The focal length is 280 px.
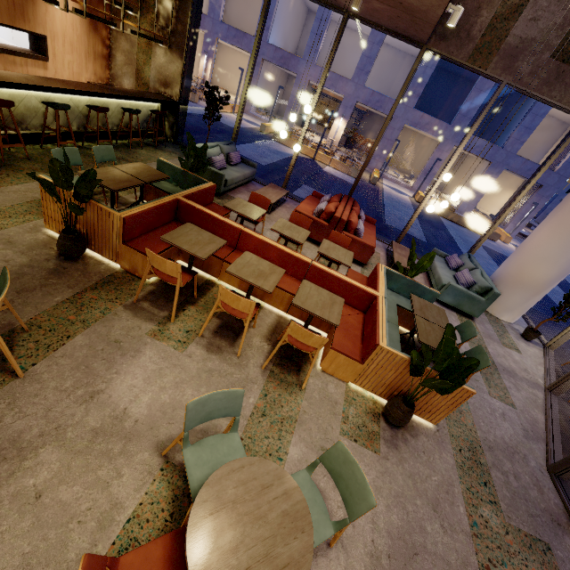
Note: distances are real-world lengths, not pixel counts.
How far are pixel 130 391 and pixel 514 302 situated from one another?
859 centimetres

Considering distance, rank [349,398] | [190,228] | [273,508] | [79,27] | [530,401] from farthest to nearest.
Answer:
[79,27]
[530,401]
[190,228]
[349,398]
[273,508]

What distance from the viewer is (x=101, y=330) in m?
3.15

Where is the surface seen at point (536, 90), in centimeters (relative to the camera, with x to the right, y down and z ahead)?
(570, -441, 645)

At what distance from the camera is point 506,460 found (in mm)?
3771

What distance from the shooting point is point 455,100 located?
1025 inches

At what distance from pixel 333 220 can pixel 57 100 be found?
6.48m

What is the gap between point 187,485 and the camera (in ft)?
7.68

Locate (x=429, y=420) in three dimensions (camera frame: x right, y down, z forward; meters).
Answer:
(1.91, 1.79, 3.76)

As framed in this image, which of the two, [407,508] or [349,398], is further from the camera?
[349,398]

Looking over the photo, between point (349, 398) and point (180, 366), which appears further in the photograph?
point (349, 398)

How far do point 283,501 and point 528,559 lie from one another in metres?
3.00

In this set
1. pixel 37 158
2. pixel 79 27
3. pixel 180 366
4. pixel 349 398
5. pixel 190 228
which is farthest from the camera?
pixel 79 27

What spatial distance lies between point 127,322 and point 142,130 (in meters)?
7.60

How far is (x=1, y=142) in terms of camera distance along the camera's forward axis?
488 centimetres

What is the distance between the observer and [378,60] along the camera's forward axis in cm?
2620

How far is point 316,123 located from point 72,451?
1243 inches

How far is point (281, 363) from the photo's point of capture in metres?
3.70

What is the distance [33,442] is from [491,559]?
4.21 meters

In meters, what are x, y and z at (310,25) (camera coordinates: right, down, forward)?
(2.35, -24.05, 26.41)

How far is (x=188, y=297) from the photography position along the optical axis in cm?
405

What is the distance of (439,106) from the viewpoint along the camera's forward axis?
26547 millimetres
